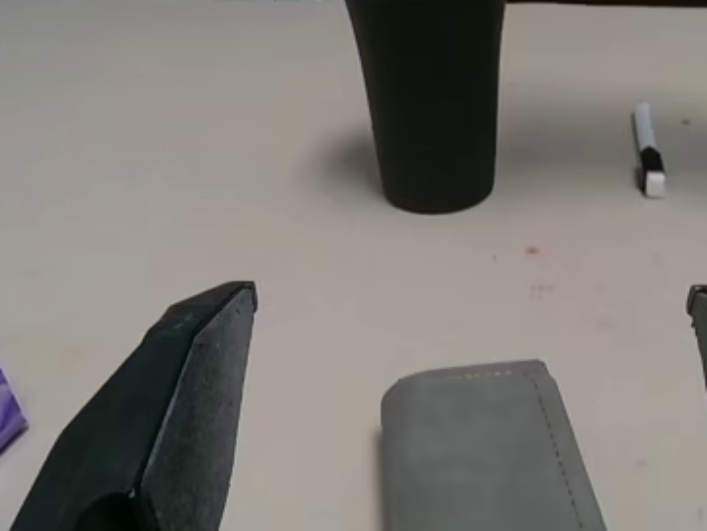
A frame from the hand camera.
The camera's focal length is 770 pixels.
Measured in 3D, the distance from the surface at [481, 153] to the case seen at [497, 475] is 202 mm.
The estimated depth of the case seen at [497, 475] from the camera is 212 mm.
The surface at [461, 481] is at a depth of 212 mm.
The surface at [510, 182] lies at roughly 407 mm from the camera.
